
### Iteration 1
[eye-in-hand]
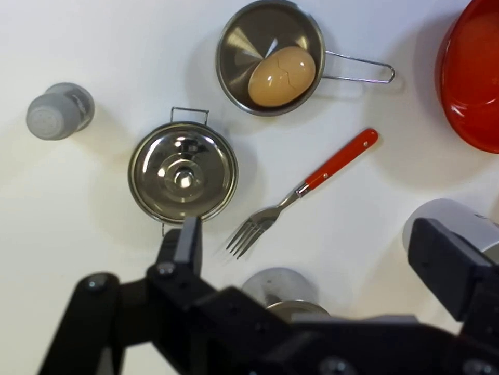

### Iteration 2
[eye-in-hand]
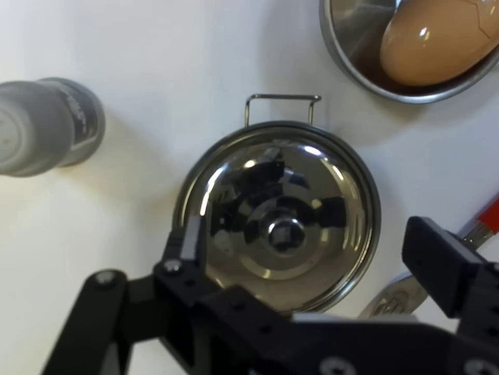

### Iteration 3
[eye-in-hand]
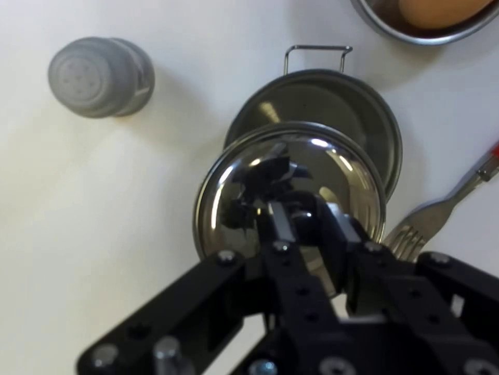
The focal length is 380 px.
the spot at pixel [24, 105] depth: 9.0 inches.
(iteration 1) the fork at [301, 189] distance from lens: 15.6 inches.
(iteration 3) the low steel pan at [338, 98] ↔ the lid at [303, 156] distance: 2.3 inches.
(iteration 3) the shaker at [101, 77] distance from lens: 6.3 inches.
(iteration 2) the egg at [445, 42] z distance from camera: 6.7 inches.
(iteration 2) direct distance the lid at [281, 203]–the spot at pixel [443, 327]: 6.0 inches.
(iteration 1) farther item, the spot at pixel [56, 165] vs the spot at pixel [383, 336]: The spot at pixel [56, 165].
